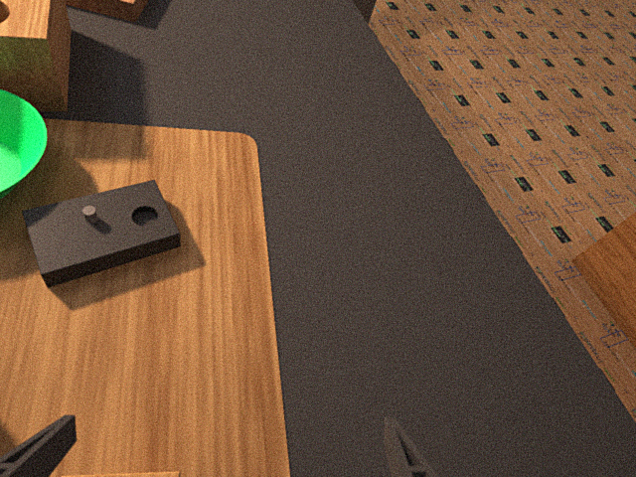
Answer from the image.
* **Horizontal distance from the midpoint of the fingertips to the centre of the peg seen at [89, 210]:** 15.9 cm
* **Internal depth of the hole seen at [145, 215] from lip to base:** 0.6 cm
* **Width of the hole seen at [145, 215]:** 1.5 cm
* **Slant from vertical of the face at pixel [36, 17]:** 90°
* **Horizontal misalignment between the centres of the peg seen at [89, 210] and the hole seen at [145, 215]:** 2.9 cm
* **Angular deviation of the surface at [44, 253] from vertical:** 90°
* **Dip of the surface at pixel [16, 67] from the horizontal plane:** 90°
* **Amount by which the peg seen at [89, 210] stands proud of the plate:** 0.8 cm
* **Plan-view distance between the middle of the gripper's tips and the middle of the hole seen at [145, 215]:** 15.2 cm
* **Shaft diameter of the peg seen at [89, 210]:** 0.7 cm
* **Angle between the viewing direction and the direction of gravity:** 37°
